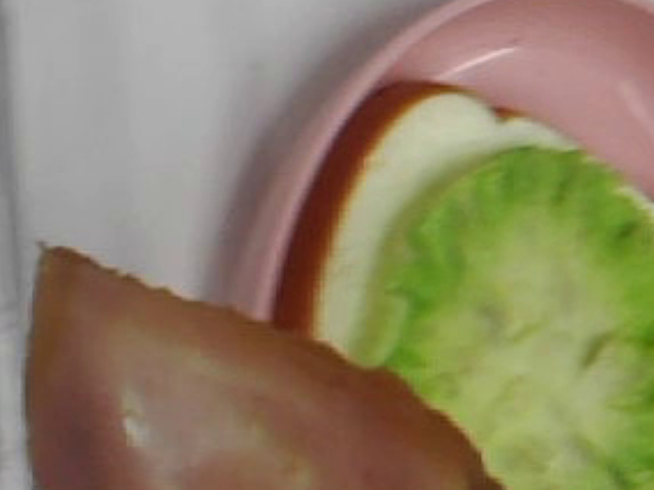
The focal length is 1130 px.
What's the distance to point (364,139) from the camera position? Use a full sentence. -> Point (364,139) lies at roughly 263 millimeters from the camera.
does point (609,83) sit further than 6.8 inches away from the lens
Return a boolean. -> true
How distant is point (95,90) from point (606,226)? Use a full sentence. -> The segment joining point (606,226) and point (95,90) has a length of 132 millimeters.
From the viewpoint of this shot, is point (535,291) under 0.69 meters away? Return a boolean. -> true
